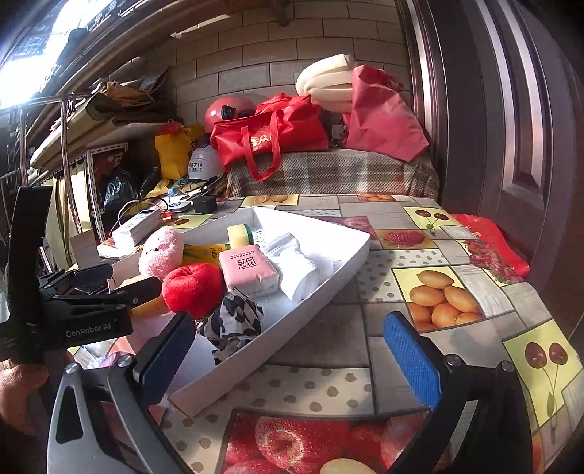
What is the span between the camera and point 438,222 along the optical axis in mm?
423

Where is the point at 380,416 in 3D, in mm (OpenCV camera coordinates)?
(68, 126, 121)

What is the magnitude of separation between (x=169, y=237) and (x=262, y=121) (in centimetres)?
61.0

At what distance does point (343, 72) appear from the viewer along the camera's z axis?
23.28 inches

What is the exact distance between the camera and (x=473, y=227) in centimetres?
55.9

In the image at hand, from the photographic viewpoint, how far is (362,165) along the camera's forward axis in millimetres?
668

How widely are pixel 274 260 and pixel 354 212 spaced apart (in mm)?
323

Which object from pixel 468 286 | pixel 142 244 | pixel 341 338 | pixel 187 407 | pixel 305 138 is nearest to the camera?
pixel 187 407

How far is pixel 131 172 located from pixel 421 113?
136.5 cm

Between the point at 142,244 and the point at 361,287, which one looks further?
the point at 142,244

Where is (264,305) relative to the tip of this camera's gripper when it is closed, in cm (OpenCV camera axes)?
(-2.8, 2.9, 11.4)

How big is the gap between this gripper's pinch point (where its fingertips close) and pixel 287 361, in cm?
8.2

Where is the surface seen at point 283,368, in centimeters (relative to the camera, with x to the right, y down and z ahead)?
(-0.5, 10.4, 17.3)

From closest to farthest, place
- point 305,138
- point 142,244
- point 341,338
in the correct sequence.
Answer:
point 341,338 → point 142,244 → point 305,138

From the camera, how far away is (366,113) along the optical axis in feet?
1.98

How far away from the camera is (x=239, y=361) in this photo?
145 millimetres

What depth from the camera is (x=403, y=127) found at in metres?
0.56

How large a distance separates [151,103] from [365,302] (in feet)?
4.09

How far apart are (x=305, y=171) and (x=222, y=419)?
72.0cm

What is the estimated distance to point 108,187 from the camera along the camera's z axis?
825 millimetres

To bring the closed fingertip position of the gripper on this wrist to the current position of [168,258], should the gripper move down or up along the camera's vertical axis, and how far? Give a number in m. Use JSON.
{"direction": "up", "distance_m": 0.023}

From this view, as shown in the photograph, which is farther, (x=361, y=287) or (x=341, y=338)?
(x=361, y=287)

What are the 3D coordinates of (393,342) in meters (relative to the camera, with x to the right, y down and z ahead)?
(0.052, 0.048, 0.096)

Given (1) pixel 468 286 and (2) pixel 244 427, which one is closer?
(2) pixel 244 427

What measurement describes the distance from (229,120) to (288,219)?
1.865ft

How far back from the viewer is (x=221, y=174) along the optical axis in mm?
897

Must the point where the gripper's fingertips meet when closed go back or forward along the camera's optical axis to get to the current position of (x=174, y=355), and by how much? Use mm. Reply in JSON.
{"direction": "back", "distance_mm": 49}
